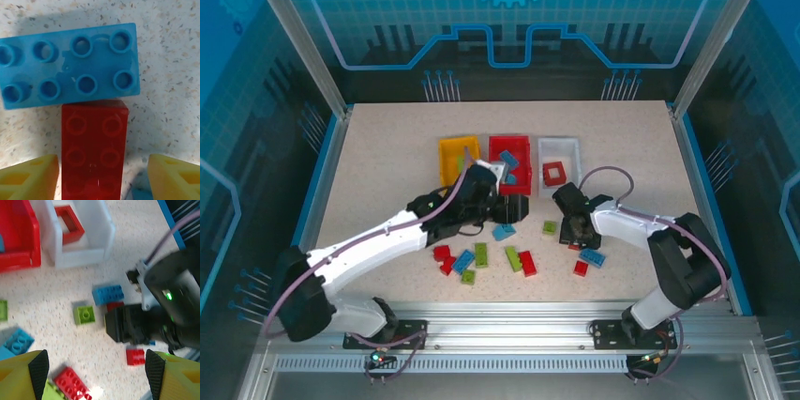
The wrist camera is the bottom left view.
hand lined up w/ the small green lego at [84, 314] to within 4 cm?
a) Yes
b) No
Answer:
b)
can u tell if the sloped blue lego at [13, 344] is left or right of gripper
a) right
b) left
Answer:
b)
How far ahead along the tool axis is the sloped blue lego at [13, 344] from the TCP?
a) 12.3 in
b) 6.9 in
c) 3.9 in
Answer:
c)
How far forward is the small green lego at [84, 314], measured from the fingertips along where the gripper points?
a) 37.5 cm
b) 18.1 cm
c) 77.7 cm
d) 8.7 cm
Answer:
b)
